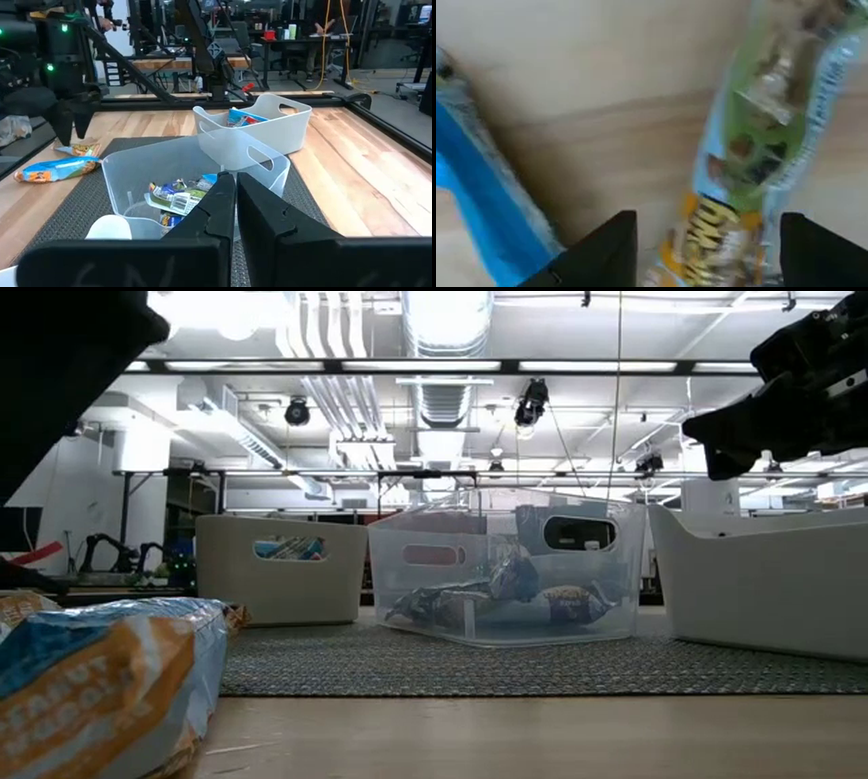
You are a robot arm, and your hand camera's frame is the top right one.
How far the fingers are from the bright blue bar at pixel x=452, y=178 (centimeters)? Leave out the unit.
7.1
